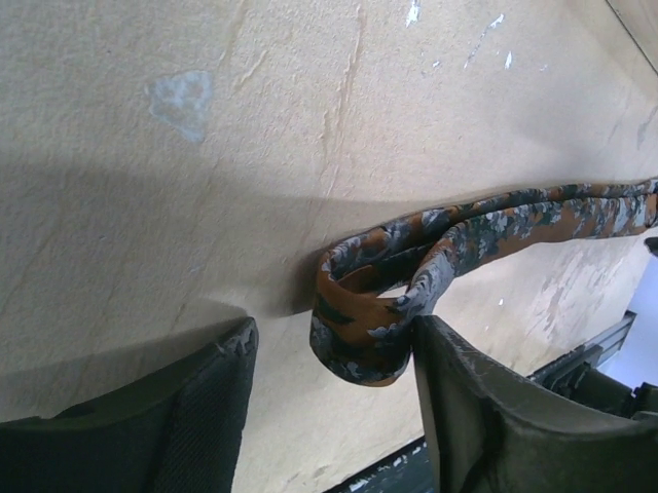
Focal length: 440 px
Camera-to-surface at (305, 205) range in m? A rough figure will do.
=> 0.15 m
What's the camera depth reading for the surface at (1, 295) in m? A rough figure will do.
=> 0.10 m
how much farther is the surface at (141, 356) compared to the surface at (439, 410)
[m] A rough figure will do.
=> 0.03 m
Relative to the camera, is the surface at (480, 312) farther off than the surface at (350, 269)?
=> Yes
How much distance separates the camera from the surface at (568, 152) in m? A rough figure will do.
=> 0.28 m
